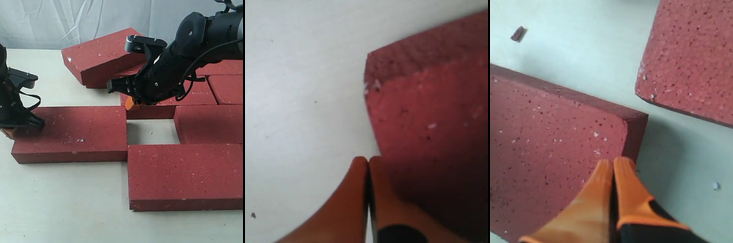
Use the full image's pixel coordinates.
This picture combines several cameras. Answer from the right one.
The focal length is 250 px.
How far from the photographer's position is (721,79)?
0.496ft

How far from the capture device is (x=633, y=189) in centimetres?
8.9

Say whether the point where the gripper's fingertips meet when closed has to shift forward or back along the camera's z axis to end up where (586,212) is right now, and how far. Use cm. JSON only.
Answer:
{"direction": "back", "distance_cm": 4.7}

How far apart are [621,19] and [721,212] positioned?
7.16 inches

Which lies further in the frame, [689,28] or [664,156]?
[664,156]

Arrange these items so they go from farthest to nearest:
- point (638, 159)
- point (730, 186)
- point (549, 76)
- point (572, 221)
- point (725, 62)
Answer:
point (549, 76) → point (638, 159) → point (730, 186) → point (725, 62) → point (572, 221)

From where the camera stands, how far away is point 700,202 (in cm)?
20.0

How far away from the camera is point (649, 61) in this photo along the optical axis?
0.17 meters

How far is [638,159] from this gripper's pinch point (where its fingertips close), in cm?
9.8

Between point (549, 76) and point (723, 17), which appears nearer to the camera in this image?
point (723, 17)

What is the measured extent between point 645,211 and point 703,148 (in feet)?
0.46

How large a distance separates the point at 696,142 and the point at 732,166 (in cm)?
3.2

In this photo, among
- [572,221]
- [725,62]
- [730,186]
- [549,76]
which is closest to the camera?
[572,221]

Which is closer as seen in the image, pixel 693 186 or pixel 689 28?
pixel 689 28

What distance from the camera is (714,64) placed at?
153 mm

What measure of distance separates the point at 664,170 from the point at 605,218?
0.15 m

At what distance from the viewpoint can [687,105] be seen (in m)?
0.16

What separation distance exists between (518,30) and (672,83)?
184 millimetres

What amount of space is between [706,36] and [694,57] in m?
0.01

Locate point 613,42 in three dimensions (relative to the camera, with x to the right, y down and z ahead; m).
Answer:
(0.002, -0.073, 0.228)

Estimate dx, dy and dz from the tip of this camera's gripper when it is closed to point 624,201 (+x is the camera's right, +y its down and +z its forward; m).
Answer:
(0.002, -0.001, -0.040)

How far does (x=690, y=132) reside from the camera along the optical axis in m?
0.20

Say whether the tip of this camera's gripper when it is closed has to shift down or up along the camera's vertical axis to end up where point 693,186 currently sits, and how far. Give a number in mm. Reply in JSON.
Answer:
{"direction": "down", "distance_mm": 25}

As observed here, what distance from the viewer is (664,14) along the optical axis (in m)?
0.16

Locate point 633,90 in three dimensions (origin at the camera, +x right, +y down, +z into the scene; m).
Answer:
(0.020, -0.027, 0.220)

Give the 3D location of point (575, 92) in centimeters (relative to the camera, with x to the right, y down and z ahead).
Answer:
(-3.2, -2.7, 22.5)

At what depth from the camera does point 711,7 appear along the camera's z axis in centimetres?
15.4
